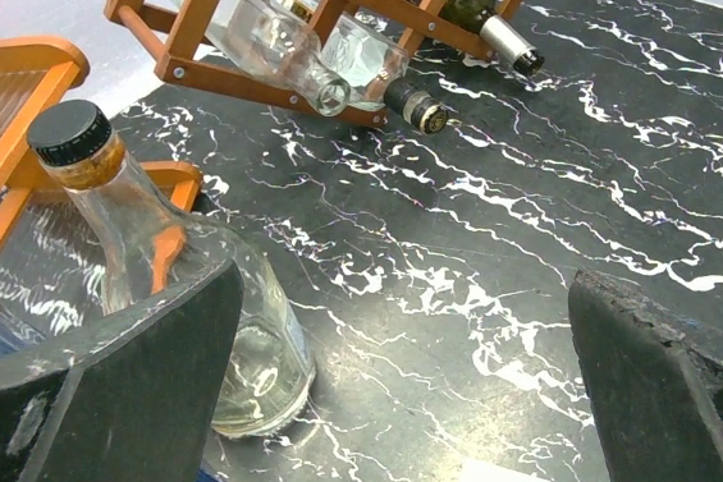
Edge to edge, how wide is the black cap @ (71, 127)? 2.7 centimetres
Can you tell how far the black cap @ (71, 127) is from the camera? 20.6 centimetres
